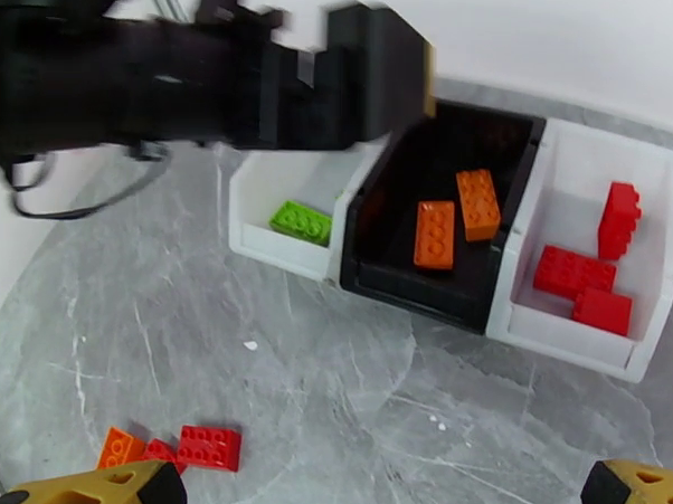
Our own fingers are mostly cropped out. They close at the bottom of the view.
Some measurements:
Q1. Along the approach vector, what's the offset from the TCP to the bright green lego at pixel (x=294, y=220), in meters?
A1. Around 0.352 m.

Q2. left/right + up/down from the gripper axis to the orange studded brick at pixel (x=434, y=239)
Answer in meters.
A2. 0.044 m right, 0.078 m down.

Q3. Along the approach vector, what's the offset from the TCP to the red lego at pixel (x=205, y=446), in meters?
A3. Around 0.166 m.

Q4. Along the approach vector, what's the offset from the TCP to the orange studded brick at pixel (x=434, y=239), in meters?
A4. Around 0.301 m.

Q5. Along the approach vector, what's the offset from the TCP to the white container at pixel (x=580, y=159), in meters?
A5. Around 0.309 m.

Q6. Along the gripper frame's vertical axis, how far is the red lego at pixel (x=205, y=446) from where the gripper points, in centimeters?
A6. 19.1 cm down.

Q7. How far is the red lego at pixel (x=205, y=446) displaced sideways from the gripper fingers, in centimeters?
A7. 13.8 cm left.

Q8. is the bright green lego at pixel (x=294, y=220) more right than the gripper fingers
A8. No.

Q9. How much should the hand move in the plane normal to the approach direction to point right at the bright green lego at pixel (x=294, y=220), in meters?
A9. 0.082 m left, 0.082 m down.

